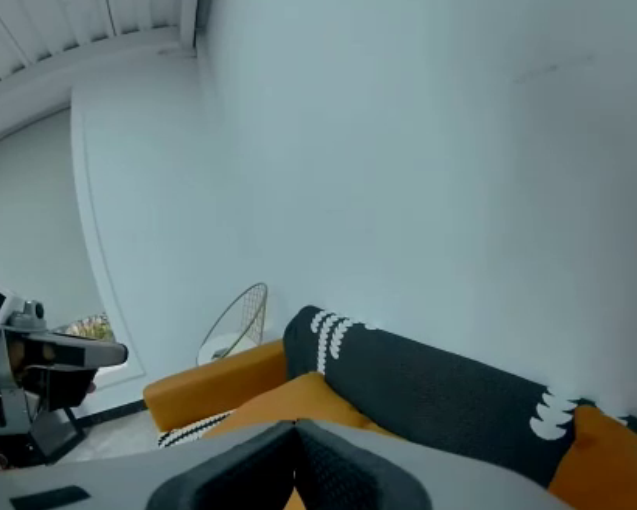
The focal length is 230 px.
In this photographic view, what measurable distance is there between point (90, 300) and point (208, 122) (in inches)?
61.21

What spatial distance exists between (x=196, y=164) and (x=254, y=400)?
154.5 cm

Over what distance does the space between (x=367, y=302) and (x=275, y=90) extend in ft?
2.36

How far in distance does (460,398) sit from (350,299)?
1.147ft

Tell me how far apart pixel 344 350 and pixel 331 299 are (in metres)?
0.17

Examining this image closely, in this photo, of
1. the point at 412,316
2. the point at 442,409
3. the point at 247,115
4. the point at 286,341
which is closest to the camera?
the point at 442,409

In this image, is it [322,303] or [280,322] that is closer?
[322,303]

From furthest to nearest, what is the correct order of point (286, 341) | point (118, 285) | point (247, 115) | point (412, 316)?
point (118, 285) → point (247, 115) → point (286, 341) → point (412, 316)

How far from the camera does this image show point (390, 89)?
0.37m

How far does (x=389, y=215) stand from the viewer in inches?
17.35

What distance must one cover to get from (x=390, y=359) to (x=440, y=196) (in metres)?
0.31

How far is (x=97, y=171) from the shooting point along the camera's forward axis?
1.21 meters

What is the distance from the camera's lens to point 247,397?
2.369 feet

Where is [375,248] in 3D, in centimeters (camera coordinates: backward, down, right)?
(-49.0, -1.6, 11.7)

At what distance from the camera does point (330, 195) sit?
0.59 m

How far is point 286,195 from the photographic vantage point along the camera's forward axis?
2.576ft

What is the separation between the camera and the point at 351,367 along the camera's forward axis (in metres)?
0.51

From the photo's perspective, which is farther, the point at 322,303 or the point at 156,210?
the point at 156,210

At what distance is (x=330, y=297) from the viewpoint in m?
0.68

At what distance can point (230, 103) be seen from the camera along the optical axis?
115.6 cm

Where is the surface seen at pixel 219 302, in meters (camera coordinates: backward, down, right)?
(-1.438, 0.297, -0.646)

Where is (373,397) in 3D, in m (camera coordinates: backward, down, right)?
(-0.427, 0.289, 0.120)

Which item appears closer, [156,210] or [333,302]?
[333,302]
